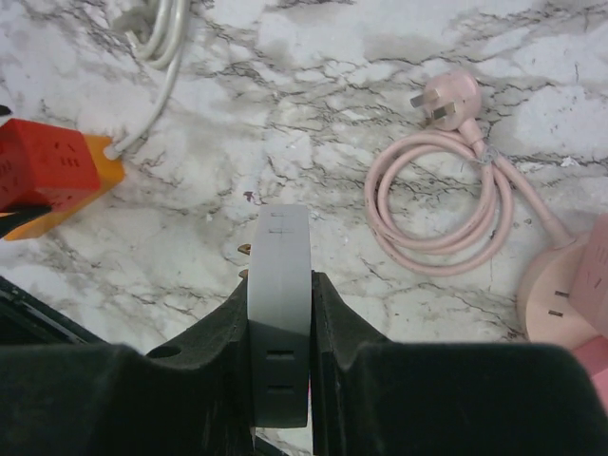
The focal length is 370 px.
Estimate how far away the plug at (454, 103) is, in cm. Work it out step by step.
Real size ≈ 4.0 cm
Edge pixels: (431, 79), (472, 121)
Size in pixels = √((472 − 431)² + (121 − 79)²) = 59 px
Depth = focal length × real size ÷ size in pixels = 370 × 4.0 ÷ 59 = 25.1 cm
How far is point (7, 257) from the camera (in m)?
0.44
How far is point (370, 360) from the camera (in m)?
0.03
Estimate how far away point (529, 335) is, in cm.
23.5
